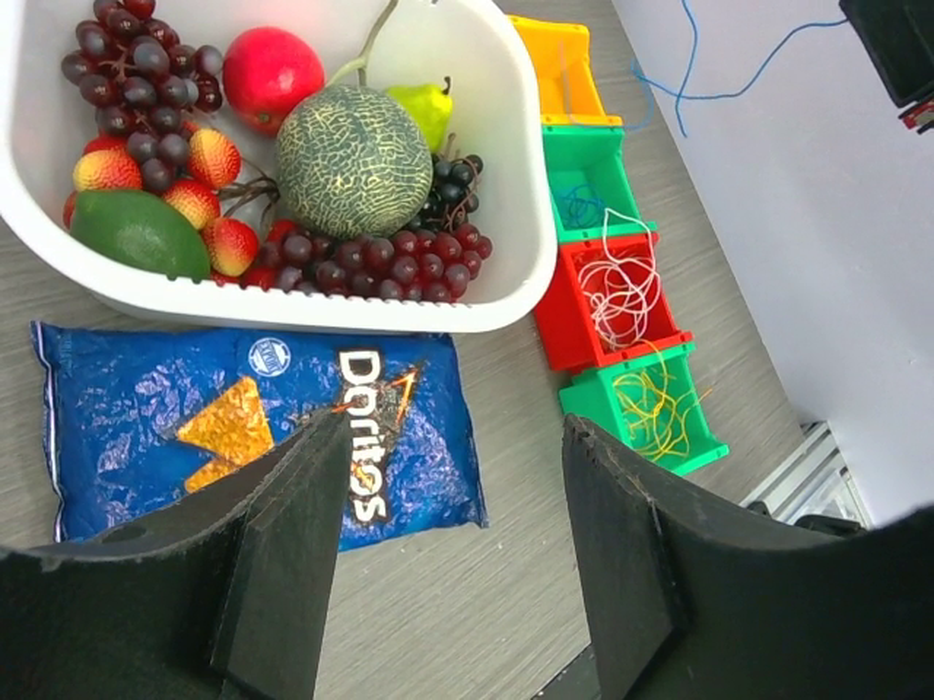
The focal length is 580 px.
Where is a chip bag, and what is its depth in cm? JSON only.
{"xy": [153, 414], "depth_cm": 37.0}
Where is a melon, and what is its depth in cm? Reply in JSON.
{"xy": [352, 152], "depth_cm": 39.3}
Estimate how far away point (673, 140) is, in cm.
79.6
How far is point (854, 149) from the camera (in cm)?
67.2
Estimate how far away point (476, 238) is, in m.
0.449
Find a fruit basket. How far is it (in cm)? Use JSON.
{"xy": [44, 131], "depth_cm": 32.9}
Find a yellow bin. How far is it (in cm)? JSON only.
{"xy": [559, 47], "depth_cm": 63.1}
